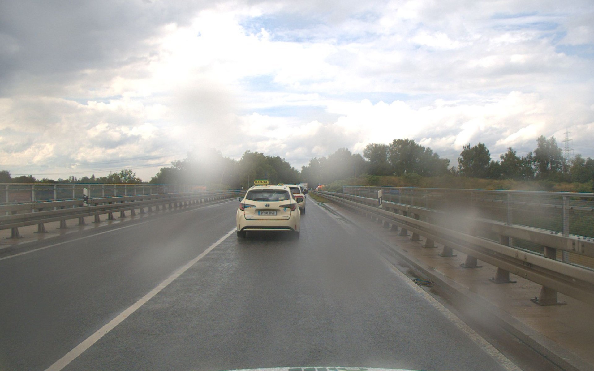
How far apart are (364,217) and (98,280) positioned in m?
15.2

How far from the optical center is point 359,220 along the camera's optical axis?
2012 centimetres

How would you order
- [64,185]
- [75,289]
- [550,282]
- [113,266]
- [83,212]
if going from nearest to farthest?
[550,282] → [75,289] → [113,266] → [83,212] → [64,185]

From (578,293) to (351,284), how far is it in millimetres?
3445

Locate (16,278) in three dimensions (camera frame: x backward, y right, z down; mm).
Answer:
(-7936, -4540, 1459)

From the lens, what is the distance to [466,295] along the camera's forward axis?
6.84 metres

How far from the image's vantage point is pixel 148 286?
739 centimetres

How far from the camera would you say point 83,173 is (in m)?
16.4

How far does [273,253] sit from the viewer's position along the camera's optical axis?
35.9ft

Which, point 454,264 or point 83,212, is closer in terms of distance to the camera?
point 454,264

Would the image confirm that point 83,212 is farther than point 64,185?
No

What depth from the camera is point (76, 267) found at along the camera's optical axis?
29.1 feet

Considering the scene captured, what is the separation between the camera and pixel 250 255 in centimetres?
1070

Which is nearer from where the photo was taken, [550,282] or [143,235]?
[550,282]

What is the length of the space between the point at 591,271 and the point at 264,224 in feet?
29.6

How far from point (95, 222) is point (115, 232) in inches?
128

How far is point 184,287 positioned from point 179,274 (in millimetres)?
1234

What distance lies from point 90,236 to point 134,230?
6.16 feet

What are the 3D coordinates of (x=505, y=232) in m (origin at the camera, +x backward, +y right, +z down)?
(-7.23, 2.95, 0.69)

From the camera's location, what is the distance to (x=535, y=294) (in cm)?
651

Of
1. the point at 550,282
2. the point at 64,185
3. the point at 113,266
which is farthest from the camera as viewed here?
the point at 64,185

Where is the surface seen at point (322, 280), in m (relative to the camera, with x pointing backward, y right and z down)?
(-8.11, 0.33, 1.51)

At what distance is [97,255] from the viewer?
10.5 meters
